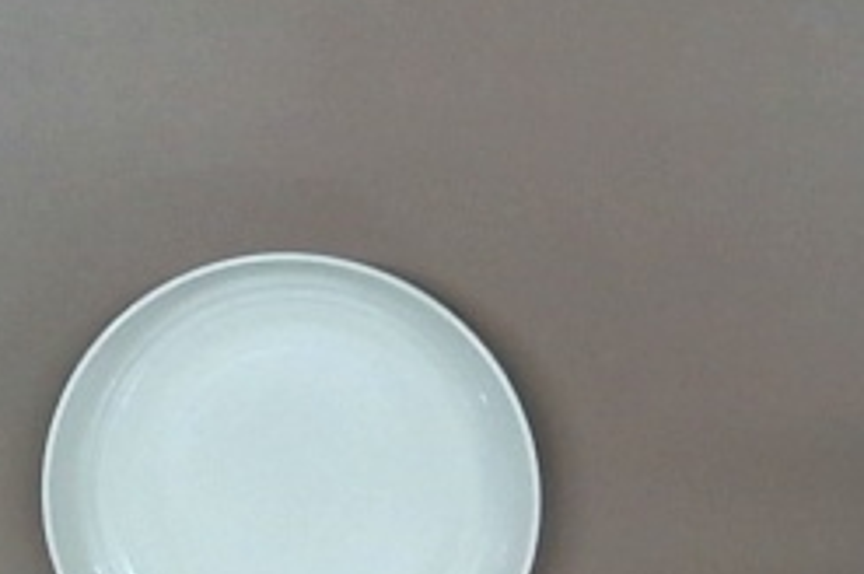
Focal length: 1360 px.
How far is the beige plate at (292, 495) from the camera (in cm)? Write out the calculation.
Real span ≈ 19.9 cm
Edge pixels: (43, 497), (543, 497)
Apparent span = 543 - 43 = 500 px
Depth = focal length * real span / apparent span = 1360 * 19.9 / 500 = 54.1 cm
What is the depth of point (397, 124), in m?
0.541
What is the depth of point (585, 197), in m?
0.543
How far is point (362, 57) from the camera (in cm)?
53.8
